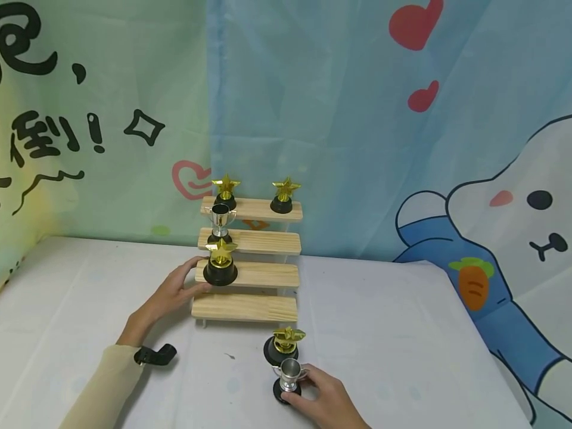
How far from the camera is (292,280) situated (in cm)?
57.8

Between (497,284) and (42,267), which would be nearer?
(42,267)

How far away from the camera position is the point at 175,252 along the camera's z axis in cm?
69.1

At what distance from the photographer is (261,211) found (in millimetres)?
577

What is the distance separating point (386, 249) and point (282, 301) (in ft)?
1.139

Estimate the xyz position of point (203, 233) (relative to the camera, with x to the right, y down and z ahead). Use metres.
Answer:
(-0.161, 0.042, 0.563)

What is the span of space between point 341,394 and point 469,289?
0.501 m

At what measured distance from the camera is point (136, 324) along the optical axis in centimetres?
46.8

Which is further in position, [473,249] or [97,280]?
[473,249]

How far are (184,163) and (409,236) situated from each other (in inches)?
22.38

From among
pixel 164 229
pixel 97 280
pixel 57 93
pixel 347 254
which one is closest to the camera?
pixel 57 93

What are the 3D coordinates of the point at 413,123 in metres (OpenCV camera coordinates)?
(0.210, -0.169, 0.531)

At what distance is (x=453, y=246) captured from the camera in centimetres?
75.2

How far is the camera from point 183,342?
1.766 ft

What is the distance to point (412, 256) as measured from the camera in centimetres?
84.5

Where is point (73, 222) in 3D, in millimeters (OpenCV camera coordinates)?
(-496, 21, 633)

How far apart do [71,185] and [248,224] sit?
1.287 ft

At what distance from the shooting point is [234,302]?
568mm

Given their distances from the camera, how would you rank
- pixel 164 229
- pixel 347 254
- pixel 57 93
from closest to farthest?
pixel 57 93 → pixel 164 229 → pixel 347 254

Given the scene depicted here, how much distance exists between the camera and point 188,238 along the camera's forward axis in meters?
0.708

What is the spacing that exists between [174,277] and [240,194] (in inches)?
8.87

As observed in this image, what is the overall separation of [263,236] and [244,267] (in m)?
0.078

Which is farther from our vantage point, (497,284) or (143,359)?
(497,284)
